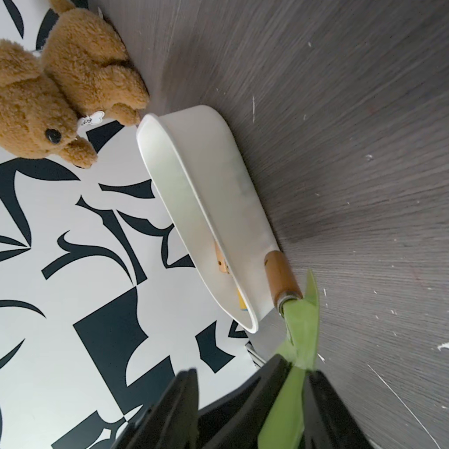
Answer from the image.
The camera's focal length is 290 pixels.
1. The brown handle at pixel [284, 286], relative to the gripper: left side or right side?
right
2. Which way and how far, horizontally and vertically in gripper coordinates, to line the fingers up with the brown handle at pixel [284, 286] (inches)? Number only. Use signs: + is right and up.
[0.8, -2.4]
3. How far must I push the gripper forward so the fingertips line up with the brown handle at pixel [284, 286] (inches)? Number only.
4.8
